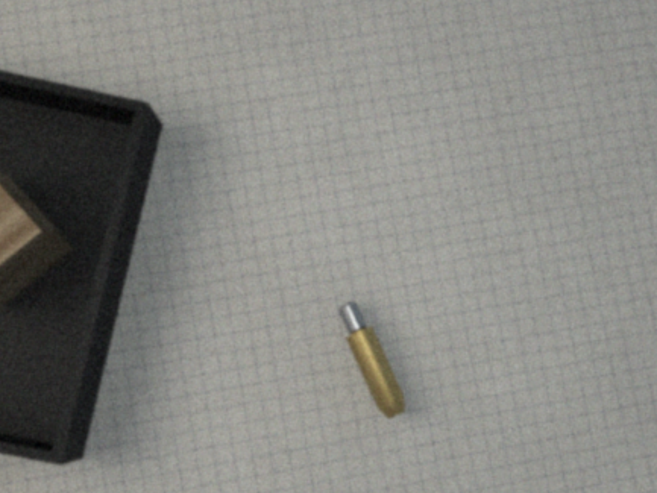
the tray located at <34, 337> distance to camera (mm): 380
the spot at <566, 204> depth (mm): 392
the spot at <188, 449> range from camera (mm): 374
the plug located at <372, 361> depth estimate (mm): 366
